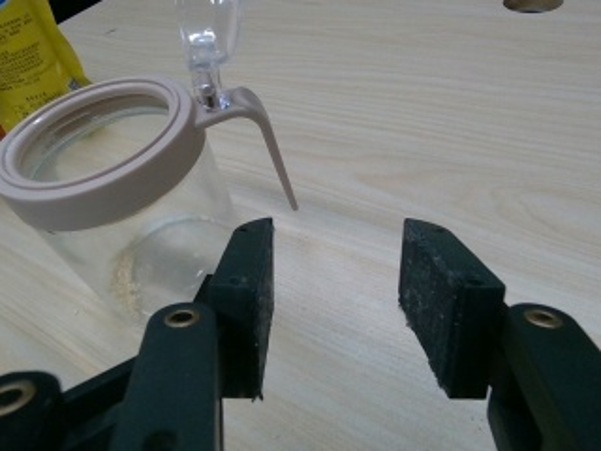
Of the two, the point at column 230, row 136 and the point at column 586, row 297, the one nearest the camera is the point at column 586, row 297.
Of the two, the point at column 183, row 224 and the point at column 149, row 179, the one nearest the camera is the point at column 149, row 179.
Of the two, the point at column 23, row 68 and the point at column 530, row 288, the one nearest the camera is the point at column 530, row 288.
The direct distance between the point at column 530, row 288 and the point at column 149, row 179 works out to seven inches.
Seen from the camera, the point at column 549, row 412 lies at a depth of two inches.
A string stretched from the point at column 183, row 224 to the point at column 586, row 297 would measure seven inches.
